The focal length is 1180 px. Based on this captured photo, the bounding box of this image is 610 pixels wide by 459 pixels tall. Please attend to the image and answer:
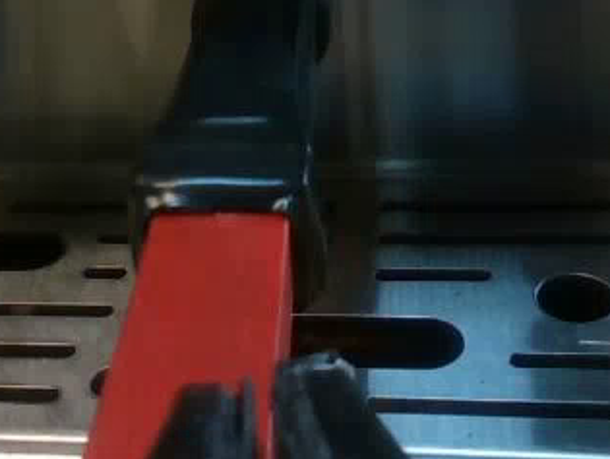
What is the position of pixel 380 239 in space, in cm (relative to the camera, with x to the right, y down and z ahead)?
(2.0, 0.3, 32.3)

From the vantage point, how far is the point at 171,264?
0.156 m

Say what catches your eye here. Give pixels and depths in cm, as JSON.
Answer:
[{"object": "drip tray", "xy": [531, 303], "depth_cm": 29.7}]

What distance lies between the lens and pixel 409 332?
0.971ft

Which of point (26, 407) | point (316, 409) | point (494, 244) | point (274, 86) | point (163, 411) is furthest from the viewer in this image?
point (494, 244)

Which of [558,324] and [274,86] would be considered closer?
[274,86]

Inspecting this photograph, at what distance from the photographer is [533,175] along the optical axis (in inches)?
13.49

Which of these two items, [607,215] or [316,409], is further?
[607,215]

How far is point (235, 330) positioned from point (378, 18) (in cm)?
19.5

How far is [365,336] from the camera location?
0.971 ft

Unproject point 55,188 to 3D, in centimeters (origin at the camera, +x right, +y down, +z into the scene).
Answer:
(-7.6, -1.2, 35.5)

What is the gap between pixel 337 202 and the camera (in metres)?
0.339

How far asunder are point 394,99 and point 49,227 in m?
0.106

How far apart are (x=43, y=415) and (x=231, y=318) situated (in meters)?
0.142

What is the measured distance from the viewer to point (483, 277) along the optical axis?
307 millimetres

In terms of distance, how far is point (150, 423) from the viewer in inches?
5.40

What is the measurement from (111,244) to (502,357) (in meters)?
0.114

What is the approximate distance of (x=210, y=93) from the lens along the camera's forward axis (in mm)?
184
